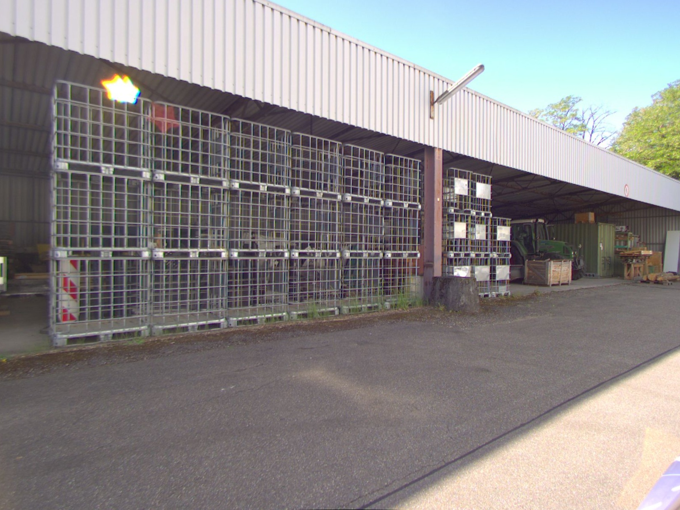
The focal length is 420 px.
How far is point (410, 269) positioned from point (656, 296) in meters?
7.86

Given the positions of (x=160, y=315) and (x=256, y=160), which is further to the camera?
(x=256, y=160)

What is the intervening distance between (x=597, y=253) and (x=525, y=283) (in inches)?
307

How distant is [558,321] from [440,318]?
7.73 ft

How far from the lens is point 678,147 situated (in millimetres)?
34892

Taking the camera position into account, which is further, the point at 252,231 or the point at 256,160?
the point at 252,231

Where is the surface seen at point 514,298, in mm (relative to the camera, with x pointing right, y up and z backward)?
(5074, -1210, -12099)

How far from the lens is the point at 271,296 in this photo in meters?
9.35

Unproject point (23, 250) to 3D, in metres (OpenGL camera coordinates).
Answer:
(-11.61, 0.18, -15.78)

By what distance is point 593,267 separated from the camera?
22.2 m

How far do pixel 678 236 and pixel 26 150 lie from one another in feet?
118

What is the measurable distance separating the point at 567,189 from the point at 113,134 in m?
26.7

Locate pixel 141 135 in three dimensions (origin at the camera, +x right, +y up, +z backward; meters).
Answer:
(-2.92, 1.70, -6.28)

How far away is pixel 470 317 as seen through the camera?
873 cm

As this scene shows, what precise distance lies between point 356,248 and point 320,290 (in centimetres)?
122

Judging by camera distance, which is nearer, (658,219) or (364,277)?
(364,277)

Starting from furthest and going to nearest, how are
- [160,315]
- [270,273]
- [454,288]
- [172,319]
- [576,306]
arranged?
[576,306]
[454,288]
[270,273]
[172,319]
[160,315]

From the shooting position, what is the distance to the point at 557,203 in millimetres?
30162

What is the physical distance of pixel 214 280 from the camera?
7611mm

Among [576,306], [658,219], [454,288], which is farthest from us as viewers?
[658,219]

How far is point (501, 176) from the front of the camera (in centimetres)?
2192

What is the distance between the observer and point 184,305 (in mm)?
8001

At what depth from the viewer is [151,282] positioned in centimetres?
735
